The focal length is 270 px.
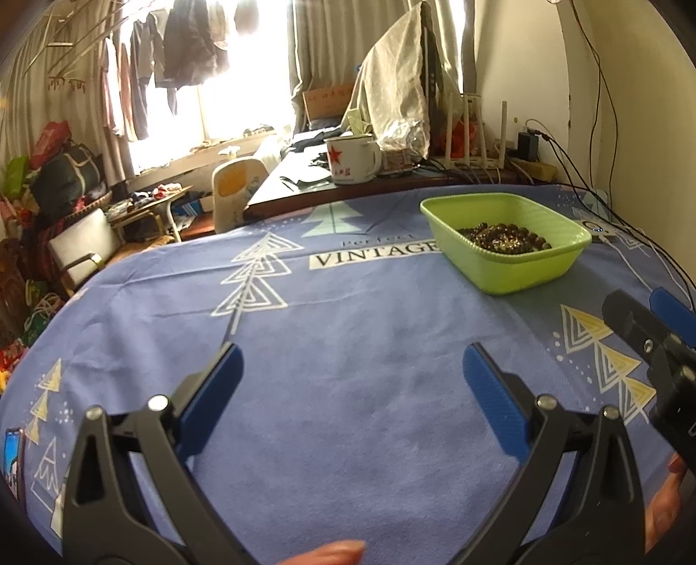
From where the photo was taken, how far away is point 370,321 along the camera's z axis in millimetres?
226

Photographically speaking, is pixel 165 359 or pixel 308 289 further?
pixel 308 289

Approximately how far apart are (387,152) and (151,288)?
466 millimetres

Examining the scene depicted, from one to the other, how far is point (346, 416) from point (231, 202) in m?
1.15

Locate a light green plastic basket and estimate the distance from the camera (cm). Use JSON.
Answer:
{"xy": [518, 270], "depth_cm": 20.4}

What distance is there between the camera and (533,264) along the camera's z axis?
201mm

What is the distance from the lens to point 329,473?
4.75 inches

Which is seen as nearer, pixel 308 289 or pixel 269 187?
pixel 308 289

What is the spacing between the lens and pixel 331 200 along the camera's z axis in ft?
1.55

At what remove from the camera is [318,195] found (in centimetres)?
46.7

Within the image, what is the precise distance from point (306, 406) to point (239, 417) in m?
0.05

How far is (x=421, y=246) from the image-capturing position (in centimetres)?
33.2

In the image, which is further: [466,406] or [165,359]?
[165,359]

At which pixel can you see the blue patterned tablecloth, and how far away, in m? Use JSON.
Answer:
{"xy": [348, 348], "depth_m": 0.204}

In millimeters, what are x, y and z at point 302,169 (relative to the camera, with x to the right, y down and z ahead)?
(-115, -244, 580)

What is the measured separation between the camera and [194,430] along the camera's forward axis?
0.199ft

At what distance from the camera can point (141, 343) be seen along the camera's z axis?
21.6 cm

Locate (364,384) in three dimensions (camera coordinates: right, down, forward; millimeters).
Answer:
(9, 75, 174)

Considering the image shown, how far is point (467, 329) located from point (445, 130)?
1.615 ft
